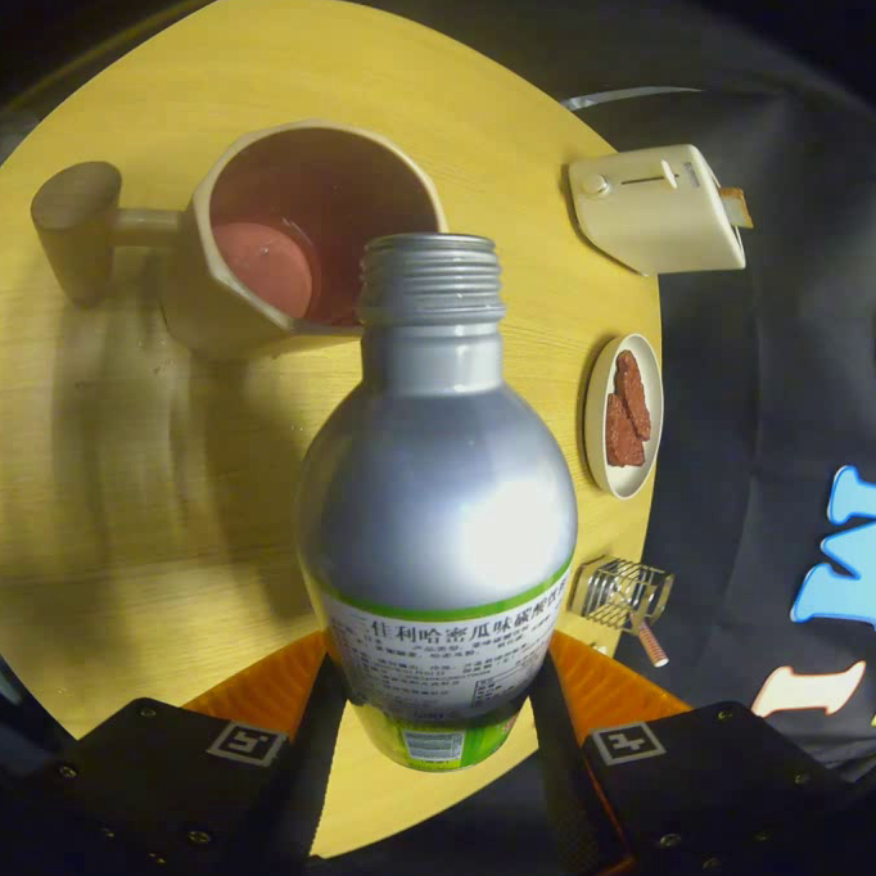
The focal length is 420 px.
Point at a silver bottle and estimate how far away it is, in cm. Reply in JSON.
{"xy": [434, 502], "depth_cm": 7.3}
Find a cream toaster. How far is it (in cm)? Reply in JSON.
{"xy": [659, 207], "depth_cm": 29.1}
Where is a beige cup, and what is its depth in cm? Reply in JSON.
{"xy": [299, 239], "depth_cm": 20.7}
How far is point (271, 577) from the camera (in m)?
0.26
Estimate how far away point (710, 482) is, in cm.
62.7
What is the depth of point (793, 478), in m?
0.52
